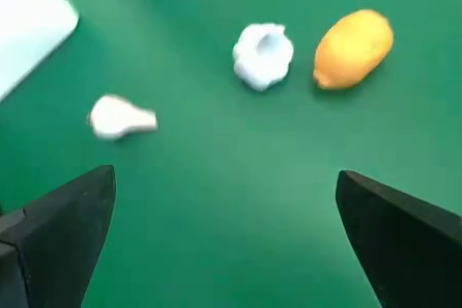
Q1. 30cm forward along the gripper axis — would that still leave it short of the yellow fruit? Answer yes or no.
A1. no

Q2. How far does the hand need to go straight ahead to be even with the whitish bulb located at x=117, y=119? Use cm. Just the number.
A2. 21.8

Q3. Which direction, left or right, aligns the end effector with the yellow fruit?
A3. right

Q4. how much do we shift the wrist sideways to center the fingers on the whitish bulb located at x=117, y=119
Use cm. Just the number. Positive means right.
A4. -9.0

